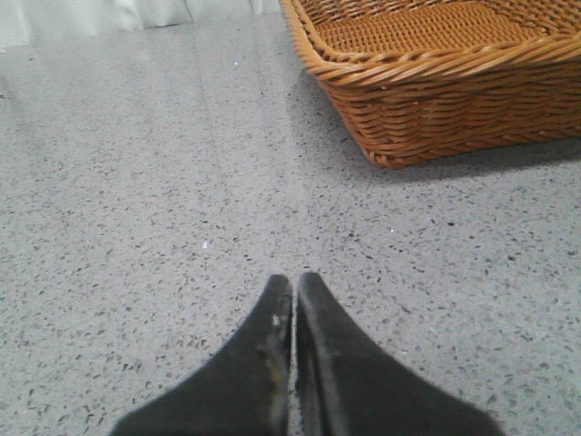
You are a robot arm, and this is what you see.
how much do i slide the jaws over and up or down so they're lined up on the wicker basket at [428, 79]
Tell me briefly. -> You'd go 5.9 cm to the right and 5.3 cm up.
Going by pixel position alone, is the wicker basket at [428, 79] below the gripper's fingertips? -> No.
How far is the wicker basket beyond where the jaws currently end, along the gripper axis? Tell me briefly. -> It's 9.5 cm.
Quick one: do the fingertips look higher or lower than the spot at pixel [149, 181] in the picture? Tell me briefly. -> In the picture, the fingertips appear lower than the spot at pixel [149, 181].
